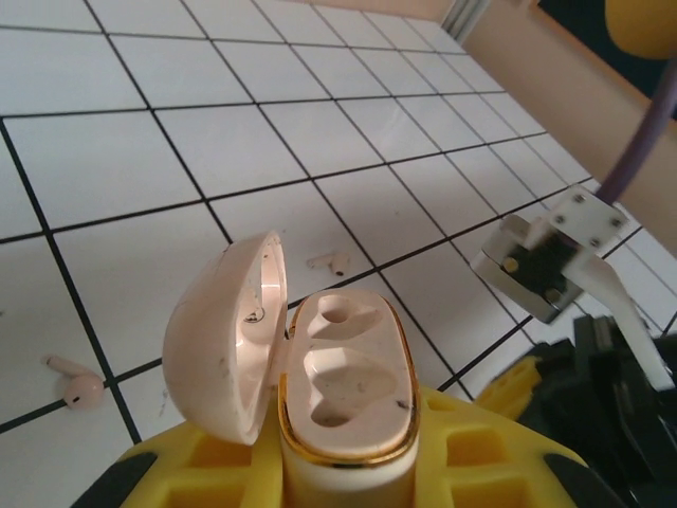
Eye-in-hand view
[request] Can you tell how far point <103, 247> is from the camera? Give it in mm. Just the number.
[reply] 252
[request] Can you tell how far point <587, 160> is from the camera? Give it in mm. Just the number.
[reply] 693
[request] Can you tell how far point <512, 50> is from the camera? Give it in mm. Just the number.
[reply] 739
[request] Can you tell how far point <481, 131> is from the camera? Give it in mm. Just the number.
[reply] 567
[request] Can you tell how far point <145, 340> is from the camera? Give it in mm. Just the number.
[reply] 230
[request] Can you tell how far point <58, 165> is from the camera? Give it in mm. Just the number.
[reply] 271
